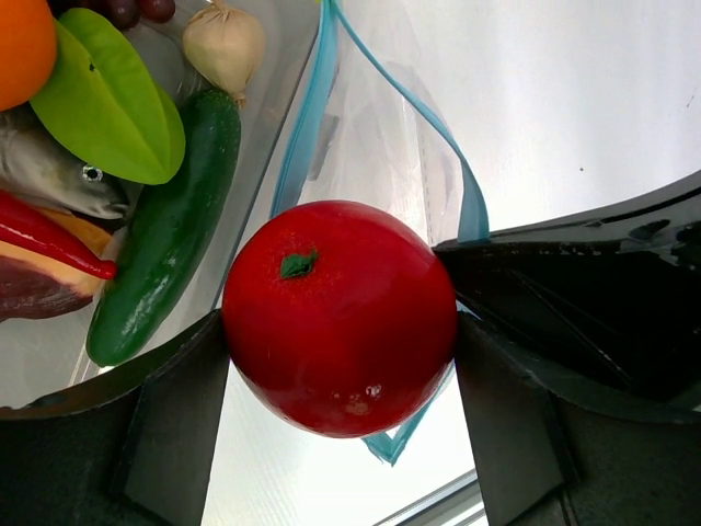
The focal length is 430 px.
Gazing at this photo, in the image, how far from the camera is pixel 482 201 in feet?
0.502

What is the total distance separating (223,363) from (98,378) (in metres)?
0.046

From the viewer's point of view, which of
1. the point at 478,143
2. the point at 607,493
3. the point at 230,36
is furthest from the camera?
the point at 478,143

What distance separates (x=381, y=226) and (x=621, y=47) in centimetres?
41.0

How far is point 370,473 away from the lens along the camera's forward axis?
38.0cm

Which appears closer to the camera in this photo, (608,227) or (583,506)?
(583,506)

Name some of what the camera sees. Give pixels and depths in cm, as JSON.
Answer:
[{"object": "zip-top bag", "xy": [394, 164], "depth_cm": 33.1}, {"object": "red toy tomato", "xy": [341, 316], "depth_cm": 11.3}, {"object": "cucumber", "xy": [165, 235], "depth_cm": 23.3}]

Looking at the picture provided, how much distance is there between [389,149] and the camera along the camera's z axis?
1.071ft

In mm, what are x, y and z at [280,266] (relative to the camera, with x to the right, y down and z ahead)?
(-20, 0, 119)

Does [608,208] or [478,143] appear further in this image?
[478,143]

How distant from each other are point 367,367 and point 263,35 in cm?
21.4

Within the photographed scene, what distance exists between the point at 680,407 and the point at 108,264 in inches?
9.76

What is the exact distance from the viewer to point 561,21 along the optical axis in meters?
0.363

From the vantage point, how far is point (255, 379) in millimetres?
124

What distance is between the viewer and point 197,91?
0.865 ft

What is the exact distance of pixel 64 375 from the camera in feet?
0.888

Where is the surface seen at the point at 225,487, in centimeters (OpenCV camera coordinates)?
(-9.9, 17.1, 32.9)

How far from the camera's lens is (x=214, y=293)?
29.8 centimetres
